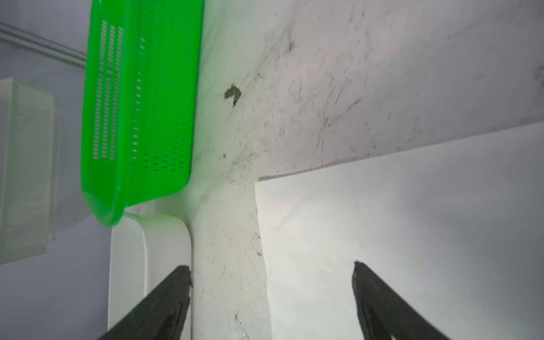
Give the pixel coordinates of the paper napkin.
x=412, y=235
How much distance separates the camera from the spot at x=308, y=57? Use a full sentence.
The estimated depth of the spot at x=308, y=57 from the camera is 6.8 inches.
